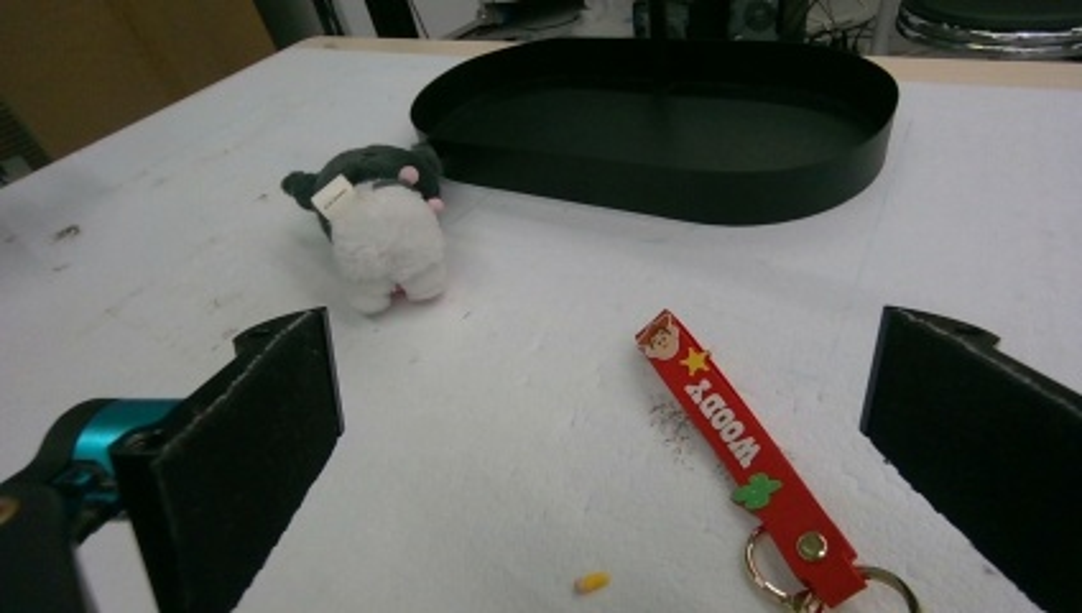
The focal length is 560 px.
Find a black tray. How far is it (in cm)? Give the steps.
Position in the image: (697, 131)
Edge pixels: (416, 125), (886, 136)
Size in pixels = √((886 − 416)² + (136 − 125)²) = 470 px
True size ≈ 28.6 cm
Depth = focal length × true size / size in pixels = 560 × 28.6 / 470 = 34.1 cm
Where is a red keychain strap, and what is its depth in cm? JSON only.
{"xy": [771, 491], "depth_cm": 16.3}
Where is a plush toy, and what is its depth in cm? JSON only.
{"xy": [381, 223], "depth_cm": 23.8}
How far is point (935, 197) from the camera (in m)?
0.258
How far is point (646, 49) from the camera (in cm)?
38.7
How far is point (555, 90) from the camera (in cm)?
42.2
